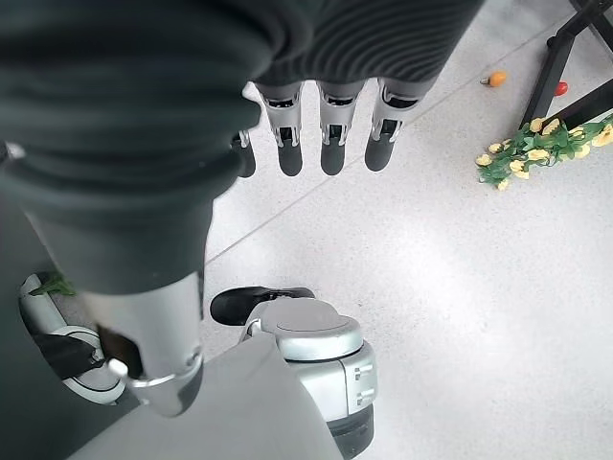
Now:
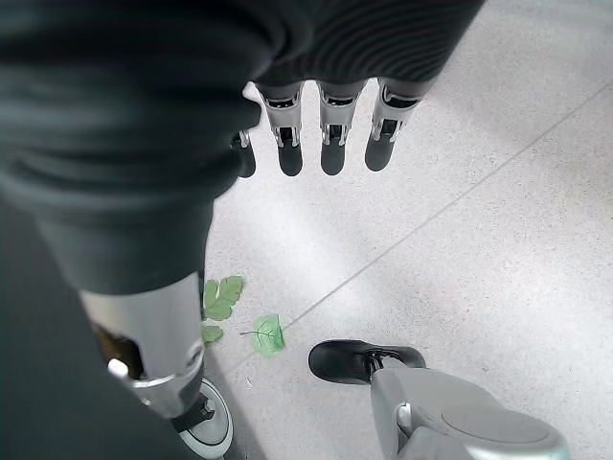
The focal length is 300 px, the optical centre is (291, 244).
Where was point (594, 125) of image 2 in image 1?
[459, 108]
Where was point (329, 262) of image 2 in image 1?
[236, 213]
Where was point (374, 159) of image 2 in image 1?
on the gripper
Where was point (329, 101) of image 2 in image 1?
on the gripper
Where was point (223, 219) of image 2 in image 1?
hidden
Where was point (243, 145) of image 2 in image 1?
on the gripper
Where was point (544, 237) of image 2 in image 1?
[412, 199]
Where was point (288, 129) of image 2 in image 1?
on the gripper
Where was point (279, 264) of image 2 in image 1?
hidden
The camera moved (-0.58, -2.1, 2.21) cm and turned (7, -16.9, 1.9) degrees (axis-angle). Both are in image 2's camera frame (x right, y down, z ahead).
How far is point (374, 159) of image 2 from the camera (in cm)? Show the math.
Same point in image 1: it moves with the camera, so can't triangulate
Depth by eye ≈ 17.3 cm
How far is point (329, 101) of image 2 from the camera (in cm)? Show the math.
Same point in image 1: it moves with the camera, so can't triangulate
Depth by eye ≈ 14.3 cm
